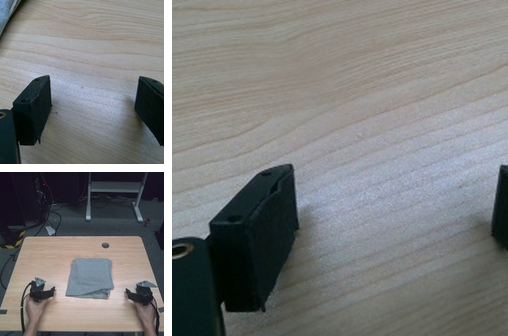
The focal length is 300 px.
**I'd like to know which is nearer the camera: the point at x=385, y=222 or the point at x=323, y=136.**
The point at x=385, y=222.

**Compute the depth of the point at x=214, y=63 in camera coordinates. A rough figure will do.**
0.15m.

**Find the distance between the point at x=343, y=263 and the point at x=505, y=198. A rough figure will do.**
0.05m.

**how much further back is the point at x=374, y=199 compared to the point at x=505, y=198
A rough figure will do.**
0.03m.

**Not the pixel distance, the real one: how far is the point at x=385, y=222 from the point at x=323, y=136? A rough figure will do.**
0.04m.

**What is the distance between the camera and the point at x=318, y=277? A rough figure will do.**
0.10m.

**distance camera the point at x=343, y=263
A rough figure will do.**
0.10m.

**How far would I have to move to get from the point at x=318, y=277 to the point at x=214, y=63 in a straight line? A rough figure will do.**
0.11m.

